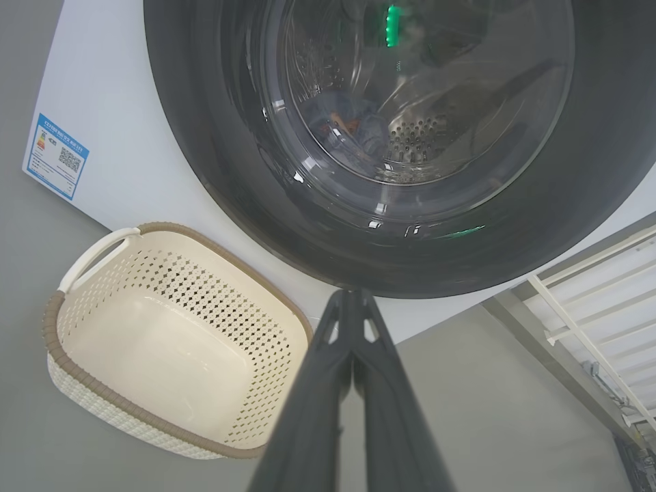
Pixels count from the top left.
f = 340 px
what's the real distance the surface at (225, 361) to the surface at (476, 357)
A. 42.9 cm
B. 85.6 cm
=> B
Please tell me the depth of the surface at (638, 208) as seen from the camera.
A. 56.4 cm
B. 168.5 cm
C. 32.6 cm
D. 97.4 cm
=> C
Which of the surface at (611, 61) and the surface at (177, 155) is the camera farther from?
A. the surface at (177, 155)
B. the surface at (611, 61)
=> A
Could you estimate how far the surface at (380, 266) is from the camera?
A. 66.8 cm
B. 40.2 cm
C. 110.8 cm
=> B
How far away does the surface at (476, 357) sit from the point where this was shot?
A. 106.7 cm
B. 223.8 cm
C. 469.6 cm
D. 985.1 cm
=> A
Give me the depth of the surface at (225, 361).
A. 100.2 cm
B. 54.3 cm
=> B
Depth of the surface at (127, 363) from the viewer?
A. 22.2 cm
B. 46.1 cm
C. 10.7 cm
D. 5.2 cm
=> B
